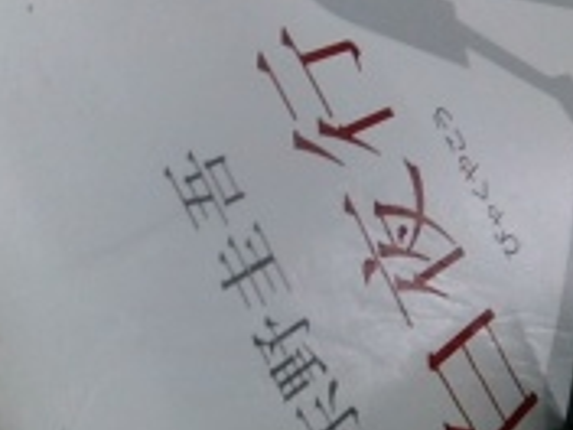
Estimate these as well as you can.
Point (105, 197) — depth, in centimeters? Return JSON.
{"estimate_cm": 6.4}
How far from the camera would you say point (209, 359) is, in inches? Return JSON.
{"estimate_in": 2.9}
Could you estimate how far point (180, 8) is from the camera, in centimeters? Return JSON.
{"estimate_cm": 7.5}
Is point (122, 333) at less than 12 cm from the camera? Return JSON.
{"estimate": true}
